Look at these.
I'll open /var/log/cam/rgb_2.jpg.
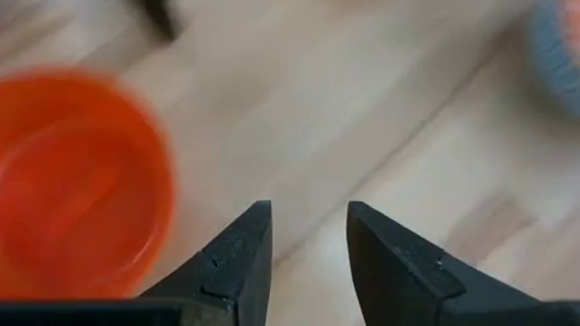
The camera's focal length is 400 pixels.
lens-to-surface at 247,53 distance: 242 mm
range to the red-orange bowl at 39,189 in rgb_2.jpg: 209 mm
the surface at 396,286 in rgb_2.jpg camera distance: 74 mm
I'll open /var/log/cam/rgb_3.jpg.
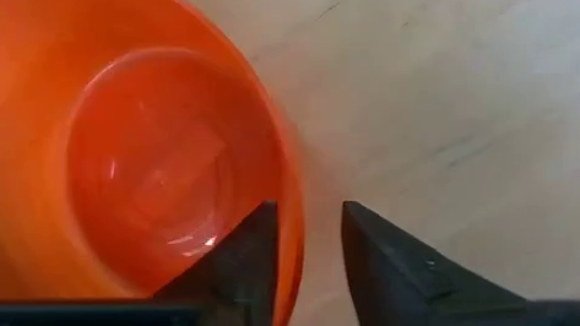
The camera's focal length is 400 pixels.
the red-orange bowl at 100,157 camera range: 141 mm
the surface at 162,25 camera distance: 116 mm
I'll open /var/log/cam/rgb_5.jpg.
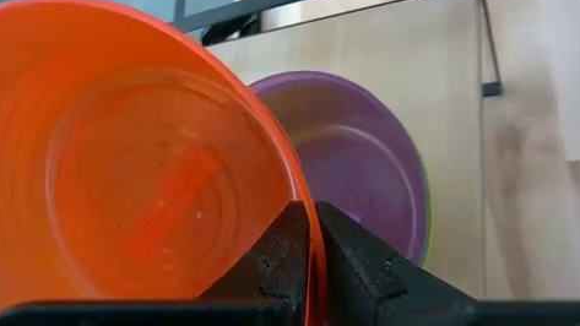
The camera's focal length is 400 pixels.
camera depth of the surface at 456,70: 195 mm
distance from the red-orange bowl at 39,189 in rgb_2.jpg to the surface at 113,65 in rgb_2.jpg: 81 mm
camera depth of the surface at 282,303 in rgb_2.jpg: 219 mm
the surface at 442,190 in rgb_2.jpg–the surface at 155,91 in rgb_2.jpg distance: 182 mm
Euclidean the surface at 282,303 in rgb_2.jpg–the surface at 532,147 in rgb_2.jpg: 185 mm
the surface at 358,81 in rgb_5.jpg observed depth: 219 mm
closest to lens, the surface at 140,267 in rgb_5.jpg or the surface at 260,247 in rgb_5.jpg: The surface at 260,247 in rgb_5.jpg
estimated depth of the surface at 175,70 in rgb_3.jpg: 127 mm
